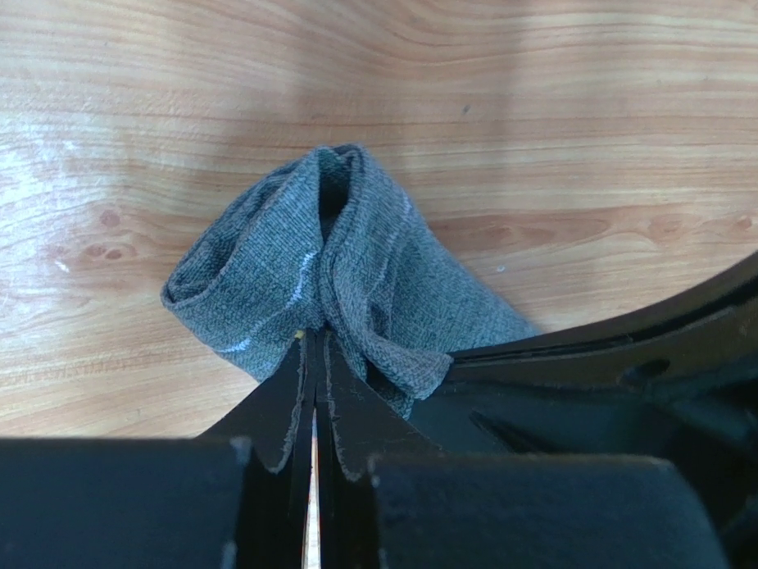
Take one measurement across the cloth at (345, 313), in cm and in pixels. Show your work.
Physical span ≈ 7.4 cm
Edges: (237, 198), (425, 397)
Span in pixels = √((425 − 237)² + (397 − 198)²) = 274 px
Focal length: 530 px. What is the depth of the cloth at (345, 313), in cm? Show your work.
Distance = focal length × physical span / span in pixels = 530 × 7.4 / 274 = 14.3 cm
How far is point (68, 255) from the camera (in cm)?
16.0
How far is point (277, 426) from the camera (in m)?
0.082
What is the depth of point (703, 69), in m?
0.209
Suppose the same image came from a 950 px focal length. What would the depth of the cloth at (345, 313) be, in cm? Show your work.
Distance = focal length × physical span / span in pixels = 950 × 7.4 / 274 = 25.7 cm
